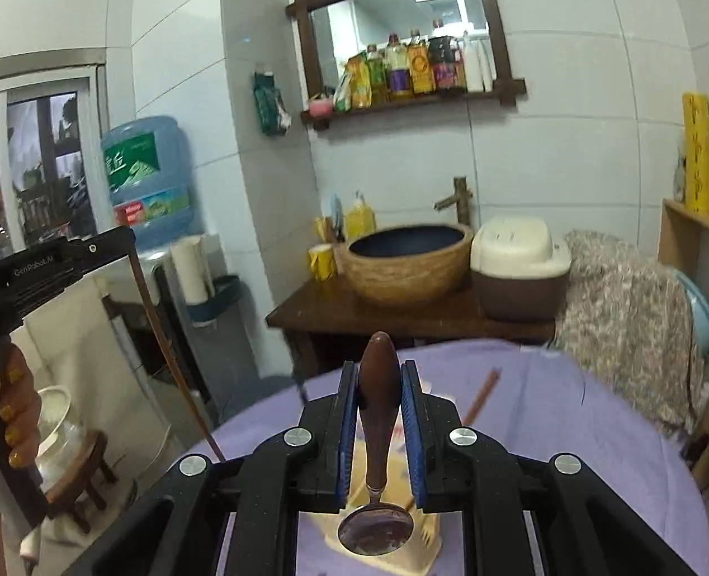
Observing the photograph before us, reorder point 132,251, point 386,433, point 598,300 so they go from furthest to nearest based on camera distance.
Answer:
point 598,300 → point 132,251 → point 386,433

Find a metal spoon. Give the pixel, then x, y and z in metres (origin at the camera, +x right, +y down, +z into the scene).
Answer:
(377, 524), at (0.006, 0.078, 0.093)

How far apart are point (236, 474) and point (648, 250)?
1.36 meters

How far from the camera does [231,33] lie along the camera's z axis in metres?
0.78

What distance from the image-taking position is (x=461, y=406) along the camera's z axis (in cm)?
51.2

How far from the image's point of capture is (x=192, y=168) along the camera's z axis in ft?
3.17

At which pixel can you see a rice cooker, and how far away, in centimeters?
[518,265], 64.0 centimeters

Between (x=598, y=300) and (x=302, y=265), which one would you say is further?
(x=302, y=265)

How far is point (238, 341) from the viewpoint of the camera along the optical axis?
1.12 m

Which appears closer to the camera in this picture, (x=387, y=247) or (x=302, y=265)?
(x=387, y=247)

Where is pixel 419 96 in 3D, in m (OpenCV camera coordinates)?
(0.193, -0.592, 0.930)

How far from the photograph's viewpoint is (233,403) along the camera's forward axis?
1038 mm

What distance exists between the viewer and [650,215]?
840 millimetres

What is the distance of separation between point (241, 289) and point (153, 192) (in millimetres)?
400

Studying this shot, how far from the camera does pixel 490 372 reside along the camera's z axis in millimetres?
564

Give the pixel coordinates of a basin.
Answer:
[406,265]

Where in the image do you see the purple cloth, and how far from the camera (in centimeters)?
(594, 417), 40.0 centimeters

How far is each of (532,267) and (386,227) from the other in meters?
0.58

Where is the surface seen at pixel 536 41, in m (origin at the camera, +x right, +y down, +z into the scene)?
(0.564, -0.790, 0.771)

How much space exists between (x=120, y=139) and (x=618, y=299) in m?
1.32

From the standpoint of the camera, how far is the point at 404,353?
0.64 m
